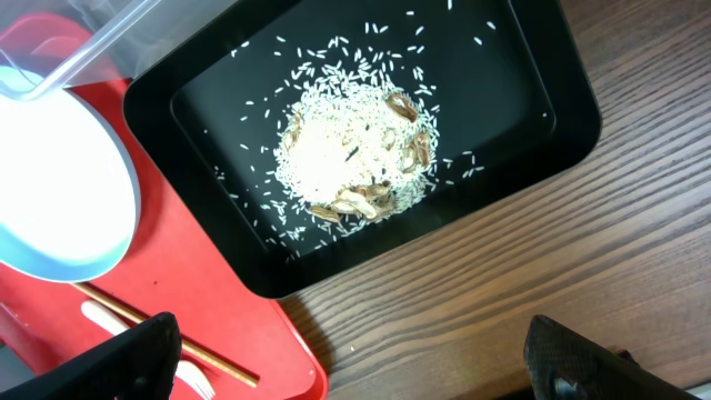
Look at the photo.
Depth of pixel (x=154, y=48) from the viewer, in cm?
about 22.4cm
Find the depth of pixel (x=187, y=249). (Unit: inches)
about 12.7in
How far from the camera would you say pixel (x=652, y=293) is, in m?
about 0.291m
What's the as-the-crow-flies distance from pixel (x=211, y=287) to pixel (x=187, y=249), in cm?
about 4.2cm
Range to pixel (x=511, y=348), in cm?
about 32.4cm
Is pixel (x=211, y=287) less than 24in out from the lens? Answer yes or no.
yes
